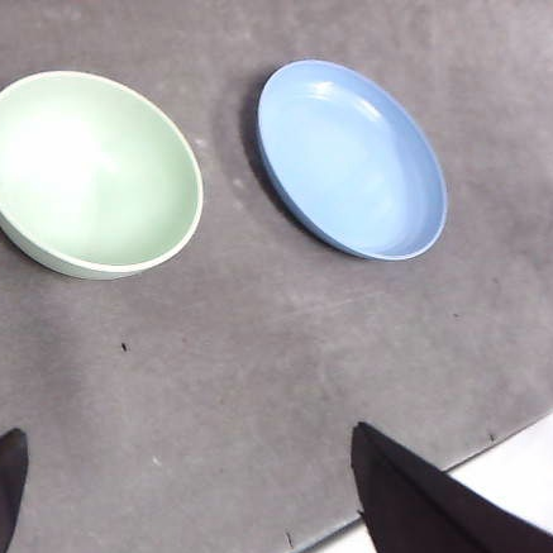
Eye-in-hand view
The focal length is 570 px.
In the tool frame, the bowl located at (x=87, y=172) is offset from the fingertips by 0.071 meters left, 0.018 meters up and 0.292 meters forward.
